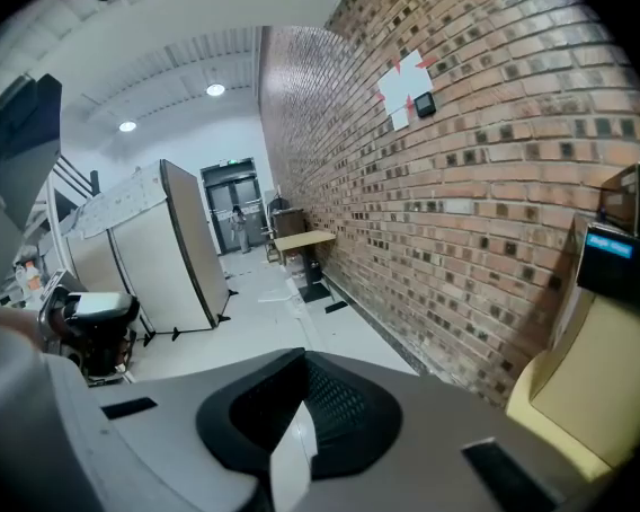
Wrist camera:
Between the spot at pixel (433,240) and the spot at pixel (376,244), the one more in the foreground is the spot at pixel (433,240).
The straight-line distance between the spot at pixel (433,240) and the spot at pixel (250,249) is 539.8 centimeters.
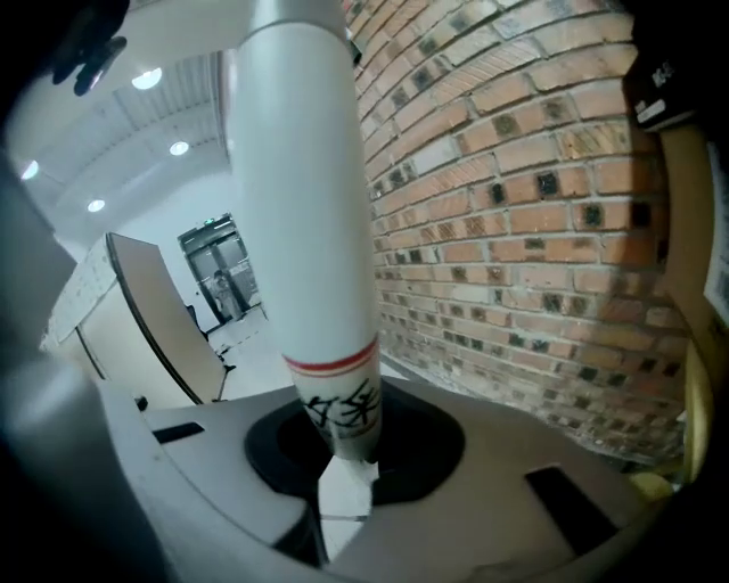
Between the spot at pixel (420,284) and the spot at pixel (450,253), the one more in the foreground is the spot at pixel (450,253).
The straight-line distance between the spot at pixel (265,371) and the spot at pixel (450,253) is 186.1 centimeters.
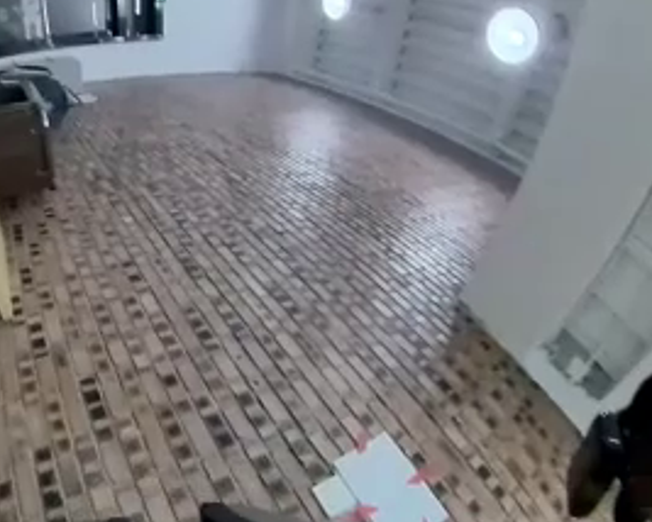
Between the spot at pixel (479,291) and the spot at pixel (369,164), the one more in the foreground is the spot at pixel (479,291).
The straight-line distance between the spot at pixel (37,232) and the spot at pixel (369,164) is 237.3 centimeters.
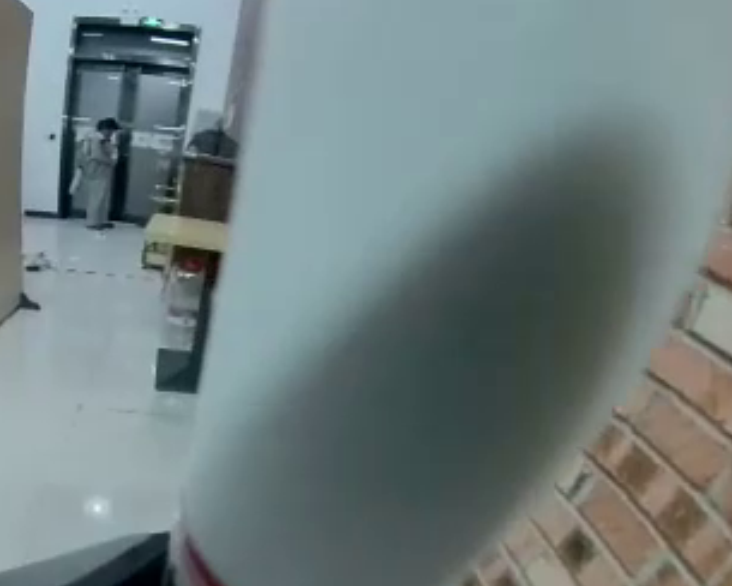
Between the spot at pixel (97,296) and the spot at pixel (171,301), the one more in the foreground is the spot at pixel (171,301).
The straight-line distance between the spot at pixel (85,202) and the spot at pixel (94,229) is 54.1 centimeters.
